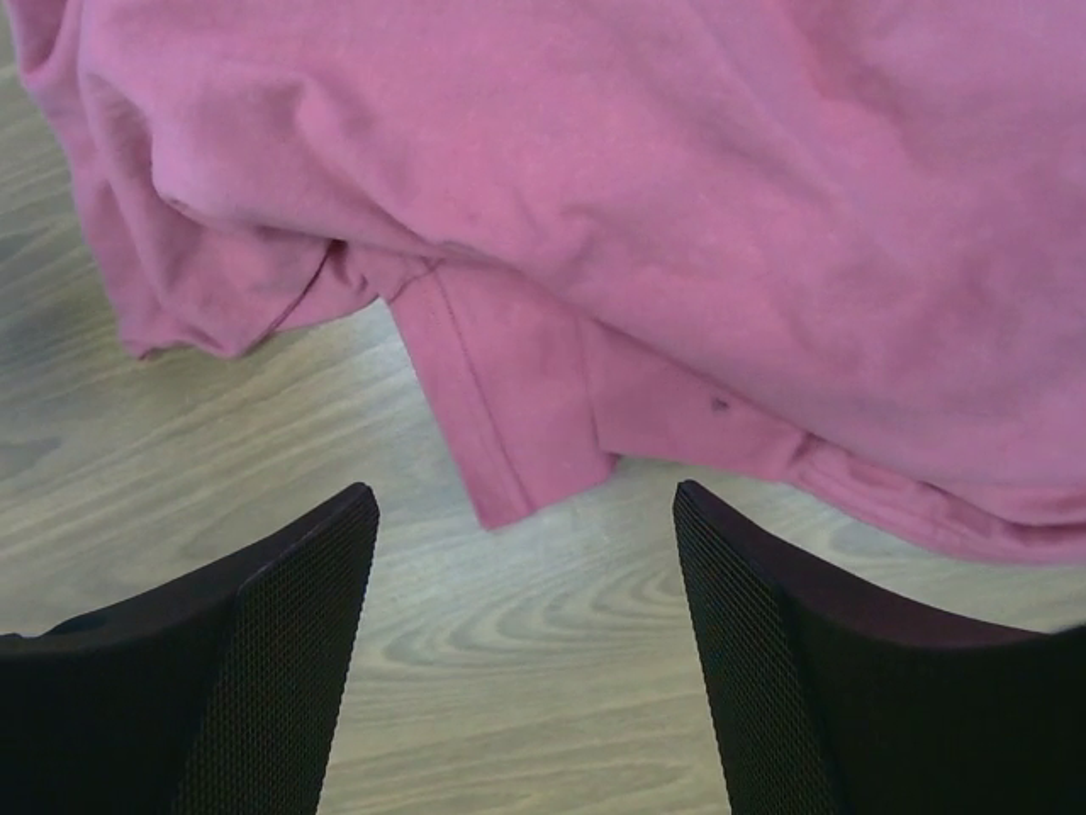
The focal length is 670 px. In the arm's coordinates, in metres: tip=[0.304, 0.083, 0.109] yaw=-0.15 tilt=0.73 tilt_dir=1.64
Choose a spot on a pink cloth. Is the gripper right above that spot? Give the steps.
Pink cloth: at (767, 238)
Where the gripper would land: (582, 425)
Offset right in the picture ~ 0.060 m
Offset up in the picture ~ 0.062 m
Picture right, in the arm's axes = (cos(yaw), sin(yaw)) = (cos(-0.15), sin(-0.15)) = (0.989, -0.149)
Picture up, in the arm's axes = (-sin(yaw), cos(yaw)) = (0.149, 0.989)
Move = offset right * picture right + offset up * picture up = 0.060 * (0.989, -0.149) + 0.062 * (0.149, 0.989) = (0.069, 0.052) m
New position = tip + move = (0.304, 0.083) + (0.069, 0.052) = (0.373, 0.135) m
Length of the move = sqrt(0.069**2 + 0.052**2) = 0.086 m
Lined up (within 0.02 m)? 0.086 >= 0.02, so no
